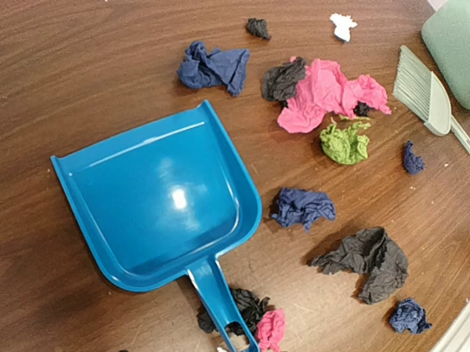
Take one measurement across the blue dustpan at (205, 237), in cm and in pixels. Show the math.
Physical size ≈ 10.7 cm
Edges: (108, 278), (260, 215)
Size in the image = √((260 − 108)² + (278 − 215)²) = 165 px
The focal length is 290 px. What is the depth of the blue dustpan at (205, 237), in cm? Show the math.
Depth = focal length × physical size ÷ size in the image = 290 × 10.7 ÷ 165 = 18.8 cm
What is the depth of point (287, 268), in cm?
21.7
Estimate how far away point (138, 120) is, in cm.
21.3
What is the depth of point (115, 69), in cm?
21.6
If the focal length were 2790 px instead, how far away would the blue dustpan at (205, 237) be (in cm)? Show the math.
Depth = focal length × physical size ÷ size in the image = 2790 × 10.7 ÷ 165 = 180.9 cm
